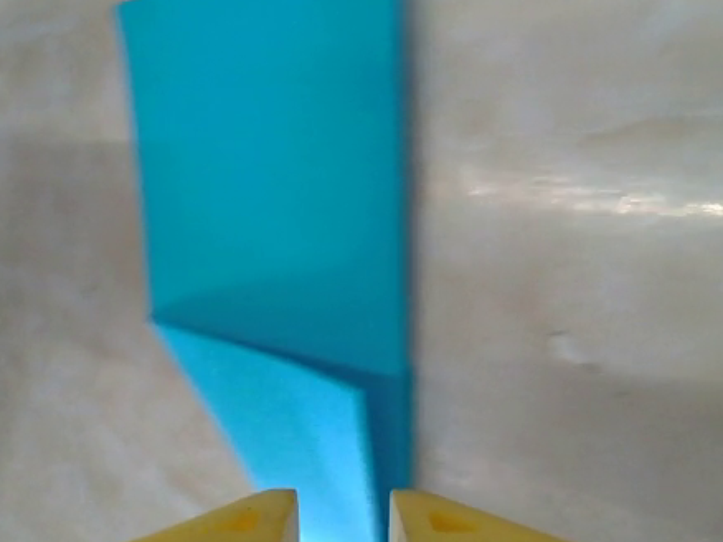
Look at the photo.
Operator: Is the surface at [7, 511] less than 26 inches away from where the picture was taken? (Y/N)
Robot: Y
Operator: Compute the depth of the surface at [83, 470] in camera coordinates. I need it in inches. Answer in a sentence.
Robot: The estimated depth of the surface at [83, 470] from the camera is 10.1 inches.
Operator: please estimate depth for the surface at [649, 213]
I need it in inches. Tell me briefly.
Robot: The surface at [649, 213] sits 5.1 inches from the camera.
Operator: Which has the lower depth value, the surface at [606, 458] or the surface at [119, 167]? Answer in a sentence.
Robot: The surface at [606, 458] and the surface at [119, 167] differ in depth, and the closer of them is the surface at [606, 458].
